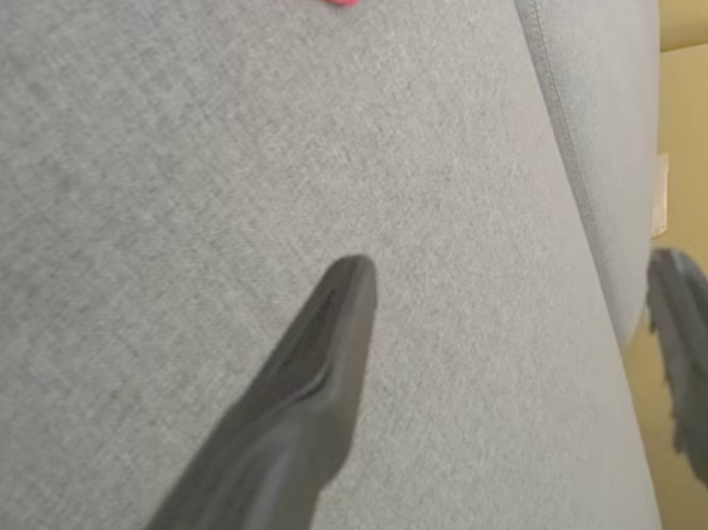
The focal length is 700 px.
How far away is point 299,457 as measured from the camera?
78 millimetres

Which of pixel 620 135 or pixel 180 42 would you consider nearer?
pixel 180 42

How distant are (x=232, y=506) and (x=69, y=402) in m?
0.078

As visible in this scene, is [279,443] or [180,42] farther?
[180,42]

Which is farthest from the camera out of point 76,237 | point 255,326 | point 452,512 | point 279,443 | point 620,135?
point 620,135

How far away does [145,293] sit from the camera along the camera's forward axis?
149 mm

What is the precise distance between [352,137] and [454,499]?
0.130 metres

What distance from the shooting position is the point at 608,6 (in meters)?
0.755

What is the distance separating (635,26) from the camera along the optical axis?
3.036ft

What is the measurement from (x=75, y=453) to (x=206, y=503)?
0.078 meters

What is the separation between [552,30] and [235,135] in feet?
1.766

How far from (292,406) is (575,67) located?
2.148ft

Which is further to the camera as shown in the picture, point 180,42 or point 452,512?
point 452,512

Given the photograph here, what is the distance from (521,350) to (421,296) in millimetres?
95

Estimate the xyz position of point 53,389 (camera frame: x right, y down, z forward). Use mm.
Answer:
(-51, 21, 136)

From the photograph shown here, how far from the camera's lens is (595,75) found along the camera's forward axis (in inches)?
27.17

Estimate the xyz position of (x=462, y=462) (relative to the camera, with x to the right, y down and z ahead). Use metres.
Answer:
(0.039, 0.071, 0.254)

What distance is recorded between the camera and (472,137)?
28.6 cm

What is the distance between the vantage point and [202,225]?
16.1cm

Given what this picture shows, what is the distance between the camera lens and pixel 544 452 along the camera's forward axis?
1.065ft

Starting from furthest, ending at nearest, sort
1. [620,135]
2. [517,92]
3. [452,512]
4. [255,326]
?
1. [620,135]
2. [517,92]
3. [452,512]
4. [255,326]

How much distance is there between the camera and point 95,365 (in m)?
0.142

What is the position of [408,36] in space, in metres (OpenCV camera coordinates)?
(0.019, -0.081, 0.243)
